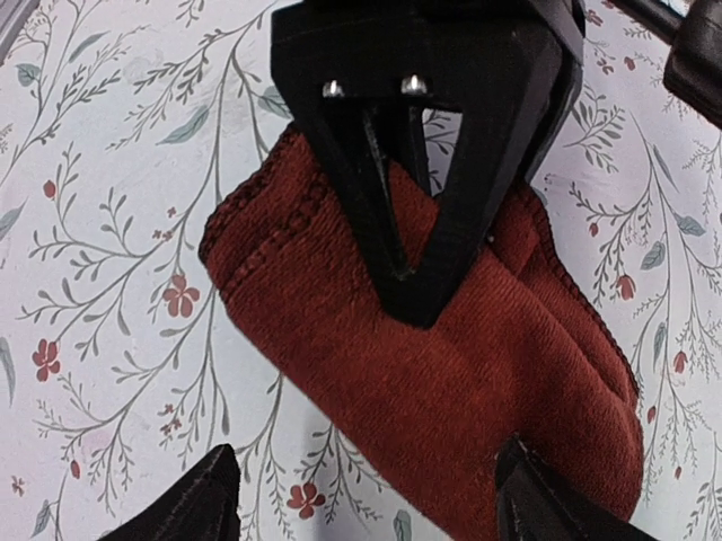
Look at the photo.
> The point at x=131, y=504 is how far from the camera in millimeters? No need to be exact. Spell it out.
one hundred fifteen millimetres
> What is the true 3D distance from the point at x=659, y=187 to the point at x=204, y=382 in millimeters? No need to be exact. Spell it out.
two hundred thirty millimetres
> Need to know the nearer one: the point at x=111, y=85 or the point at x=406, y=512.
the point at x=406, y=512
